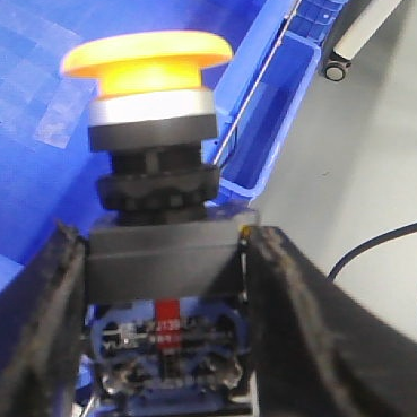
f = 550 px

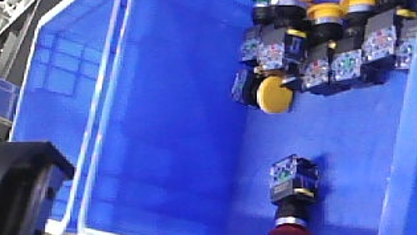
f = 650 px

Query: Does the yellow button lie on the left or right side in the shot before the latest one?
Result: left
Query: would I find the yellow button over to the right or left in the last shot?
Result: right
